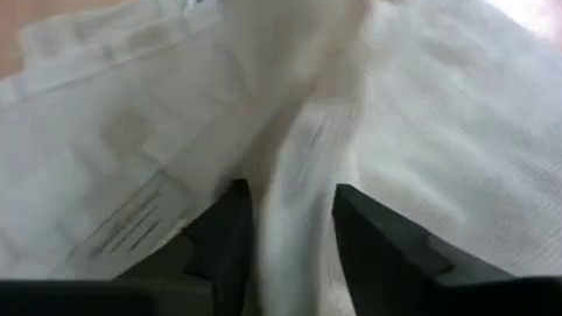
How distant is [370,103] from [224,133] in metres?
0.072

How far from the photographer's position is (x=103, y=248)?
15.1 centimetres

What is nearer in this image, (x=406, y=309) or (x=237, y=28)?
(x=406, y=309)

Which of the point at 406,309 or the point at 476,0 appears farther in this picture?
the point at 476,0

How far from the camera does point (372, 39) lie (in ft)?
0.647

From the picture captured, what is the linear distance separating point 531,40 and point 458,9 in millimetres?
44

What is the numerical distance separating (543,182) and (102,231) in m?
0.199

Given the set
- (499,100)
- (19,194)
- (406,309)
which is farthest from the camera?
(499,100)

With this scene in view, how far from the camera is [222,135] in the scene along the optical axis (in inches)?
6.91

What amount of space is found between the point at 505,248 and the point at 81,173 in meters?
0.186

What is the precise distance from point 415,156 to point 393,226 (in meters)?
0.108

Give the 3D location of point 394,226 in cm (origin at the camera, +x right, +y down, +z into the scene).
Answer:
(2.3, 1.4, 7.9)

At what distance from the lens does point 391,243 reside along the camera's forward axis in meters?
0.072

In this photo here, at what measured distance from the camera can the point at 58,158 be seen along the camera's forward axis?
164 mm

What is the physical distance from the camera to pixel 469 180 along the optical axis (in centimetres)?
17.7

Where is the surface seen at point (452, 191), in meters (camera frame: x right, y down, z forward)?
(0.078, 0.015, 0.174)

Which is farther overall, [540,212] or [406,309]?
[540,212]

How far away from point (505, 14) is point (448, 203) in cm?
12.5

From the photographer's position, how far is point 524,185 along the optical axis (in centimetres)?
17.8

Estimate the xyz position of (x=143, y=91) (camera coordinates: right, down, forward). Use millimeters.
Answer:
(-67, -33, 182)

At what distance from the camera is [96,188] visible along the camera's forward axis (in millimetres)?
161

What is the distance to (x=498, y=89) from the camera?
197 mm

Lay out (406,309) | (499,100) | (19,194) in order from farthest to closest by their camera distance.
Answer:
(499,100), (19,194), (406,309)
